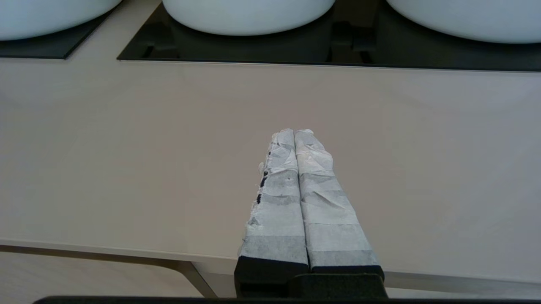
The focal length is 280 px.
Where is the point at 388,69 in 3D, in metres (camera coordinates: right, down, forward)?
(0.163, -0.122, 0.380)

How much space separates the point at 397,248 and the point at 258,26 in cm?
36.0

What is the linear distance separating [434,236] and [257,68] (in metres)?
0.297

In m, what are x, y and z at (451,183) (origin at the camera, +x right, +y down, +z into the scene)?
(0.172, 0.026, 0.259)

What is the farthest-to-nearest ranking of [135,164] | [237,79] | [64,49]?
1. [64,49]
2. [237,79]
3. [135,164]

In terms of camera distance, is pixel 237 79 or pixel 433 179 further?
pixel 237 79

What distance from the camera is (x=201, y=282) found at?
24.2 cm

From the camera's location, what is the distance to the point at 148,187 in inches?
10.53

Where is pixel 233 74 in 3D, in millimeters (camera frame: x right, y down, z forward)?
(-52, -114, 381)

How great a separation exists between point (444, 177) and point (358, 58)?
0.706 feet

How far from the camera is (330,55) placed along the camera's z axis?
1.325 ft

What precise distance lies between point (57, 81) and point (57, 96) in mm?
39

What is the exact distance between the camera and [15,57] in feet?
1.407

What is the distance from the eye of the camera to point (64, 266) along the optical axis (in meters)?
0.241

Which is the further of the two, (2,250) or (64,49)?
(64,49)

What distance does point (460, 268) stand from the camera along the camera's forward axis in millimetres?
211

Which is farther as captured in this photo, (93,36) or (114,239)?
(93,36)

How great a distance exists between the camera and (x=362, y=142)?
296mm

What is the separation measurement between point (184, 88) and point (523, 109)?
417mm

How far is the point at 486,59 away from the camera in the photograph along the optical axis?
384 millimetres

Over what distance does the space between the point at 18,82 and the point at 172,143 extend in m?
0.282

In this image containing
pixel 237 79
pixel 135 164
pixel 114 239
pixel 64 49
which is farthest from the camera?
pixel 64 49

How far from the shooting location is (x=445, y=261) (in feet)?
0.705
